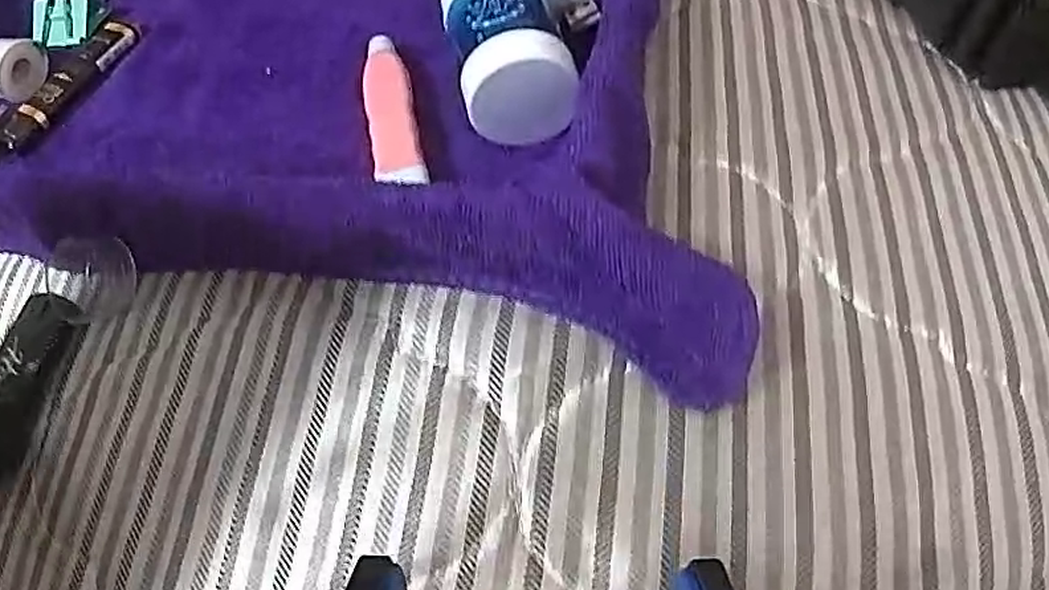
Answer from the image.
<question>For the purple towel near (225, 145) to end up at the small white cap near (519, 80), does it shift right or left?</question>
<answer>right</answer>
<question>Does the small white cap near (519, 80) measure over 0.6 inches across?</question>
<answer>yes</answer>
